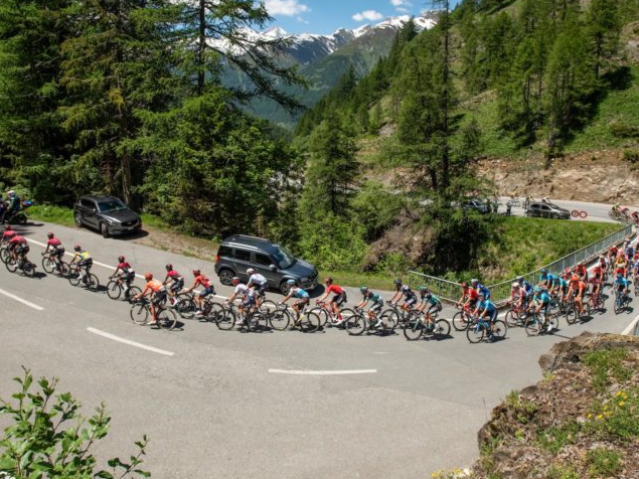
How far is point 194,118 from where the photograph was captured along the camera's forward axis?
21513 millimetres

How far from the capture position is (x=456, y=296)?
19.8m

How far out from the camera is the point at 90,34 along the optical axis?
75.2 feet

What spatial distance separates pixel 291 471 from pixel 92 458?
23.0 feet

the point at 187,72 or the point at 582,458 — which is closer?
the point at 582,458

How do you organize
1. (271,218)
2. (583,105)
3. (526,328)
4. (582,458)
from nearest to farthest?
(582,458)
(526,328)
(271,218)
(583,105)

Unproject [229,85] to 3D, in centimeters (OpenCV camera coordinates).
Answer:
(-484, -842, 2304)

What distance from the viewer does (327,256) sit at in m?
28.2

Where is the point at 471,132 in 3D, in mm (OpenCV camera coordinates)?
(10540, -7497, 29701)

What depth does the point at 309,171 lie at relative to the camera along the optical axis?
41265 mm

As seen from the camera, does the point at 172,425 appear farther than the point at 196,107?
No

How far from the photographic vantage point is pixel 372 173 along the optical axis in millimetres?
71456

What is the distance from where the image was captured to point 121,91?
2332cm

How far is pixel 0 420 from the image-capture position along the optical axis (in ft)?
32.4

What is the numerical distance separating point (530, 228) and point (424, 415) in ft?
99.8

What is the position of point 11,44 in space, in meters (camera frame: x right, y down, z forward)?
(-18.01, -11.44, 24.73)

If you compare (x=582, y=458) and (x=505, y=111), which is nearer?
(x=582, y=458)

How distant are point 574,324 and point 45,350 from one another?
18.9 metres

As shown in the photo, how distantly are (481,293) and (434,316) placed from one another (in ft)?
7.27

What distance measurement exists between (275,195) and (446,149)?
12.9 meters

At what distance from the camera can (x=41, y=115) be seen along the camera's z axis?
85.5 ft

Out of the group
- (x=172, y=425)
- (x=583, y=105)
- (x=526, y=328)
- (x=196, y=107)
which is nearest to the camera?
(x=172, y=425)

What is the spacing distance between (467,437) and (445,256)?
23.3 metres
